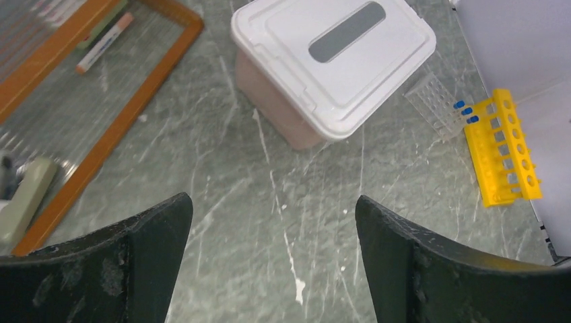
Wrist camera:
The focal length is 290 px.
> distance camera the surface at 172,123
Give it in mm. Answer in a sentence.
I'd estimate 453 millimeters.
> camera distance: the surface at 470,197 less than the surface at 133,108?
no
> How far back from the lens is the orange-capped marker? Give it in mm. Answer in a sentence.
It's roughly 425 millimeters from the lens.
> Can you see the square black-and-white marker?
no
